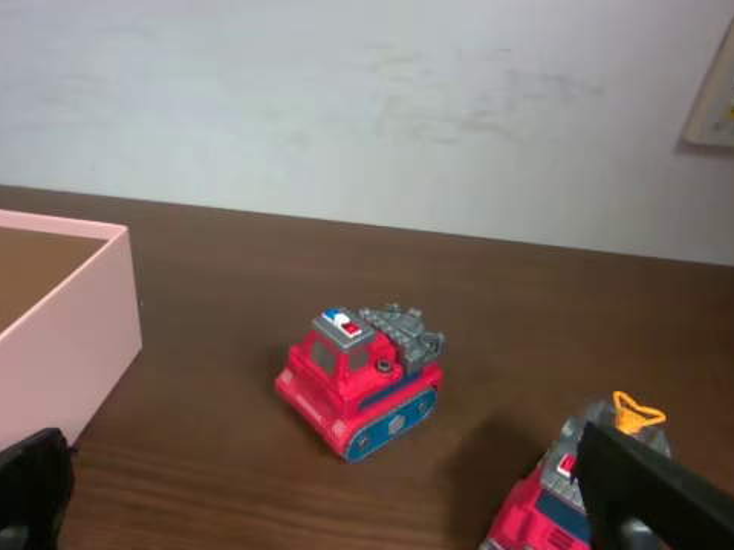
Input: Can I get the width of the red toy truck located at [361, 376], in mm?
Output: 101
